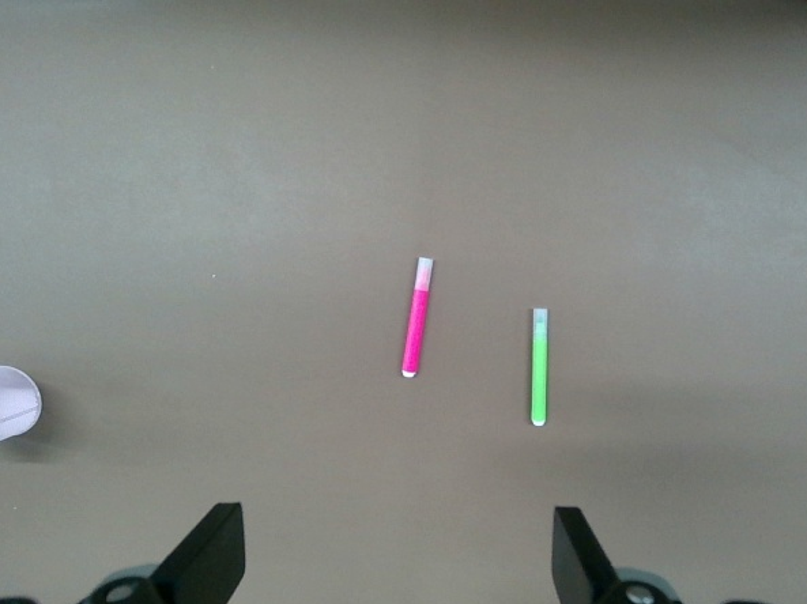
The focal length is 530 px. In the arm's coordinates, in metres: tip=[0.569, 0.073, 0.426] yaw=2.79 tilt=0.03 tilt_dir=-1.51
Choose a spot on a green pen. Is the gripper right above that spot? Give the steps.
Green pen: pixel (539, 313)
Going straight down, the gripper lands at: (430, 348)
Gap right in the picture ~ 0.121 m
Gap up in the picture ~ 0.038 m
Picture right, in the arm's axes = (cos(yaw), sin(yaw)) = (cos(2.79), sin(2.79)) = (-0.939, 0.344)
Picture up, in the arm's axes = (-sin(yaw), cos(yaw)) = (-0.344, -0.939)
Move = gap right * picture right + gap up * picture up = 0.121 * (-0.939, 0.344) + 0.038 * (-0.344, -0.939) = (-0.127, 0.006) m
Goal = tip + move = (0.569, 0.073) + (-0.127, 0.006) = (0.442, 0.079) m
Length of the move = sqrt((-0.127)**2 + 0.006**2) = 0.127 m
Lined up (within 0.02 m)? 0.127 >= 0.02, so no
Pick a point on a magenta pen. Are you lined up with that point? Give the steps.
Magenta pen: pixel (425, 264)
Going straight down, the gripper lands at: (430, 348)
Gap right in the picture ~ -0.004 m
Gap up in the picture ~ 0.093 m
Picture right, in the arm's axes = (cos(yaw), sin(yaw)) = (cos(2.79), sin(2.79)) = (-0.939, 0.344)
Picture up, in the arm's axes = (-sin(yaw), cos(yaw)) = (-0.344, -0.939)
Move = gap right * picture right + gap up * picture up = -0.004 * (-0.939, 0.344) + 0.093 * (-0.344, -0.939) = (-0.028, -0.089) m
Goal = tip + move = (0.569, 0.073) + (-0.028, -0.089) = (0.541, -0.016) m
Length of the move = sqrt((-0.028)**2 + (-0.089)**2) = 0.093 m
Lined up (within 0.02 m)? 0.093 >= 0.02, so no
